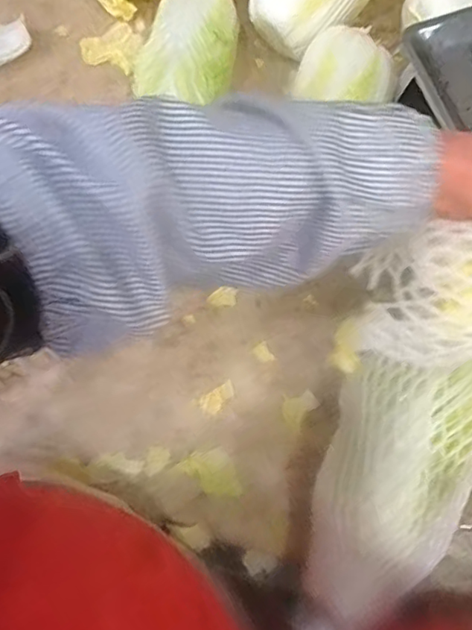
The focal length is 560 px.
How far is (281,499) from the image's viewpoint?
483 mm

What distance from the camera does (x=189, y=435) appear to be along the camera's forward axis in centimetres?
51.0

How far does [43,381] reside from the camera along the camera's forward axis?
21.36 inches

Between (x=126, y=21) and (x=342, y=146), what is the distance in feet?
1.540

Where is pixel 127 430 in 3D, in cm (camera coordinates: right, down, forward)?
(-9.4, 10.5, 51.7)

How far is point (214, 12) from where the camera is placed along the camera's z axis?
0.551m

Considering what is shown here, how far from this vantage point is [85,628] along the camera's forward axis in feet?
0.776

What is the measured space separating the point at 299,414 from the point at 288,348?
2.49 inches

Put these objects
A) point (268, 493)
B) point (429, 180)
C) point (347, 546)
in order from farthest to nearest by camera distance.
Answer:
point (268, 493), point (347, 546), point (429, 180)

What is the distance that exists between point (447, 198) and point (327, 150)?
7.3cm

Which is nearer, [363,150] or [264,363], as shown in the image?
[363,150]

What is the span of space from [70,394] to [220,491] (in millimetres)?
166

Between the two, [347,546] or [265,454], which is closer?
[347,546]

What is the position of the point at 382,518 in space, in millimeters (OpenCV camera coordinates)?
(105, 145, 385)

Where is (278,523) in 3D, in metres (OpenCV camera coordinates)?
(0.038, 0.181, 0.480)

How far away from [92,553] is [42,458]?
0.248 metres

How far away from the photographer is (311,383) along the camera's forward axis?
51.5 cm

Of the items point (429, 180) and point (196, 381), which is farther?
point (196, 381)

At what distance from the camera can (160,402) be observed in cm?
52.4

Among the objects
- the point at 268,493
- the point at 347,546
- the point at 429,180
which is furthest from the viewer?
the point at 268,493

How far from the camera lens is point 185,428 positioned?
1.681 feet

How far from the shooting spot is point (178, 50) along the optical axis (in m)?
0.540

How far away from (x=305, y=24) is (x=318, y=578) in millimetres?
512
